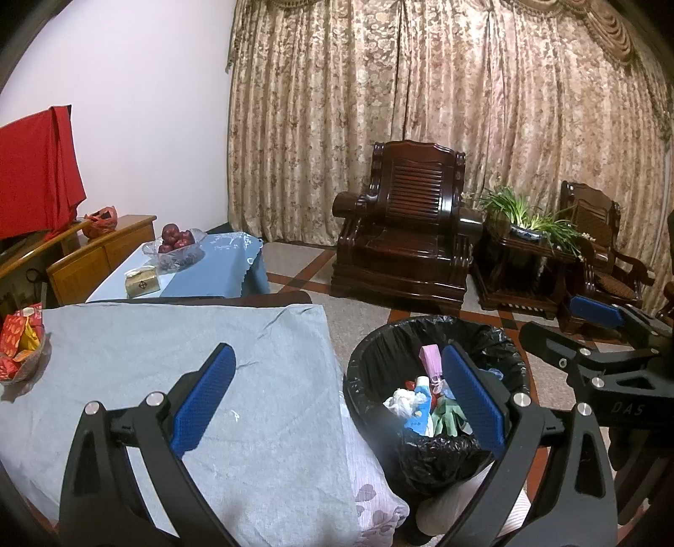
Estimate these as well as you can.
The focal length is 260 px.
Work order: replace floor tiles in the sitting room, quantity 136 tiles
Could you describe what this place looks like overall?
It looks like a living room with carved dark wooden armchairs in front of long patterned curtains. Tables with blue coverings hold bowls of fruit and snacks, and a bin with a black liner stands in the foreground. Black gripper arms with blue pads reach in from the bottom and right.
What distance is the black-lined trash bin at (367, 362) from the camera at?
around 1.5ft
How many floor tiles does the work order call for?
136 tiles
Checking: how far is the grey cloth at (177, 358) from my camera right now?
around 1.4ft
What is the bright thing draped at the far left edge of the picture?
A red cloth
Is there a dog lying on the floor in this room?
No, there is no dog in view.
What's the camera depth reading for the apple bowl at (175, 244)?
around 2.6ft
